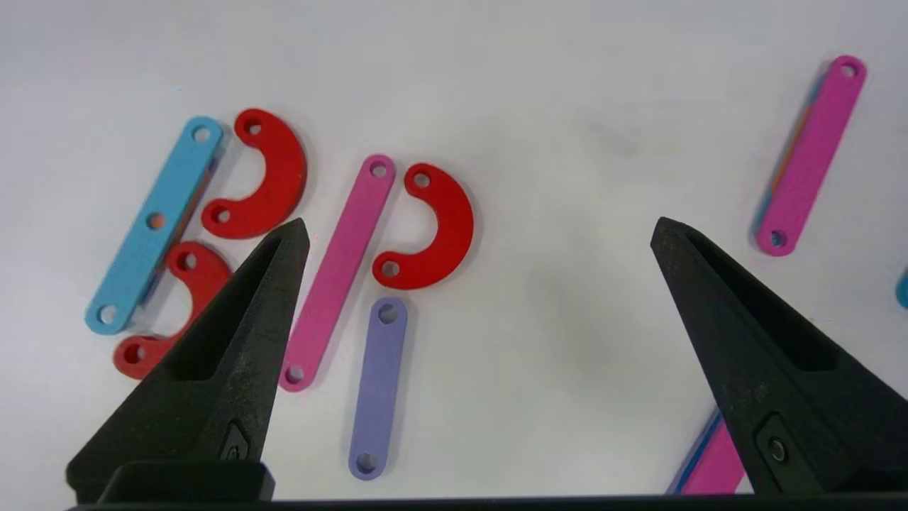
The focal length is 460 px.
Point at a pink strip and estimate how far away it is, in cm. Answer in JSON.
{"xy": [341, 273], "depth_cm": 23.4}
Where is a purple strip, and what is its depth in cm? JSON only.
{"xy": [377, 387], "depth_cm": 22.4}
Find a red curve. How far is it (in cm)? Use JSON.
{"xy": [455, 228], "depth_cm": 24.2}
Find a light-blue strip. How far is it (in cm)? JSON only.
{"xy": [153, 228], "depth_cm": 23.2}
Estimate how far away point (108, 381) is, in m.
0.225
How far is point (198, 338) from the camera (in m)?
0.084
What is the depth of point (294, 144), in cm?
24.5
